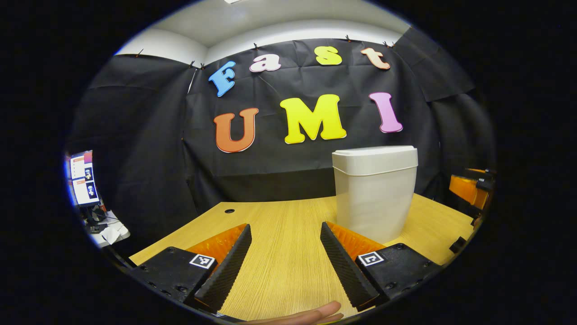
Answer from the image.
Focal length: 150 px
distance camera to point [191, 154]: 77.4cm
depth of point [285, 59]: 75.2cm
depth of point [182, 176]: 73.5cm
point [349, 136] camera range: 72.5cm
